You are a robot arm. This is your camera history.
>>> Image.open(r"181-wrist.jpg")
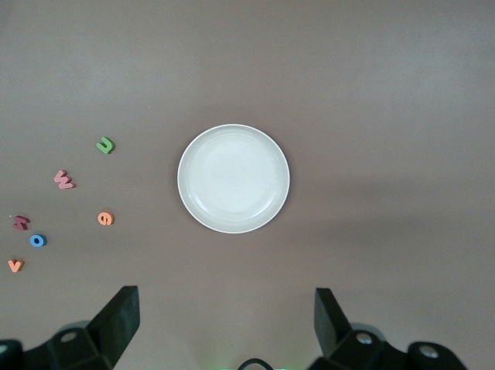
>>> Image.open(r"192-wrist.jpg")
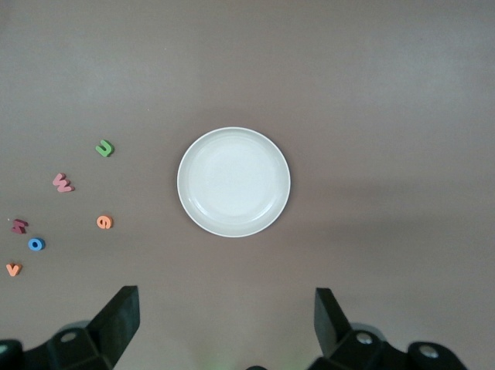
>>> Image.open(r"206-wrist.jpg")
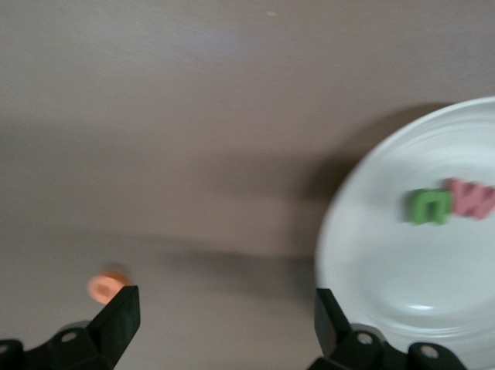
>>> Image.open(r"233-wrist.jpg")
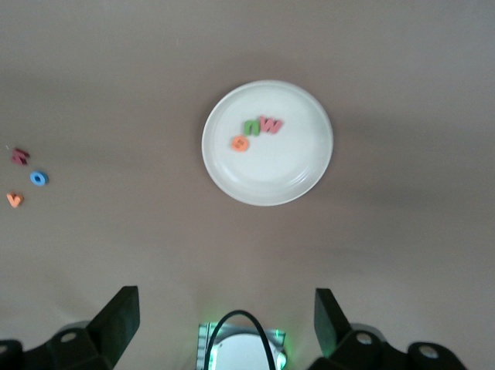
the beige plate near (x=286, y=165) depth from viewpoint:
48.9 cm.
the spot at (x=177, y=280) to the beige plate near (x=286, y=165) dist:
33.1 cm.
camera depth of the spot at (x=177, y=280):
61.1 cm.
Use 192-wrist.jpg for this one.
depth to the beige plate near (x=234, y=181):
54.4 cm.
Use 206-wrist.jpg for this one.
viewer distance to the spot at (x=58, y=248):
22.6 cm.
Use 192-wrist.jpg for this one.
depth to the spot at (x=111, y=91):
51.3 cm.
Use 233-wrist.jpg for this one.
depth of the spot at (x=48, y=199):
53.9 cm.
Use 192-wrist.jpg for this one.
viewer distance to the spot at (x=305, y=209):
55.9 cm.
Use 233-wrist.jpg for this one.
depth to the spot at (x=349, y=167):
48.9 cm.
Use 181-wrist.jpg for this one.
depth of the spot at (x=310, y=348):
63.4 cm.
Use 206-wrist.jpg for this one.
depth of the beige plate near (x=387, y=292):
22.0 cm.
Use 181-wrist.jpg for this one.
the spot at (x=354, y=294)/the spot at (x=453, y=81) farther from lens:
The spot at (x=354, y=294).
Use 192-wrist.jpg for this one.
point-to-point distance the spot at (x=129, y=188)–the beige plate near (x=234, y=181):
19.3 cm.
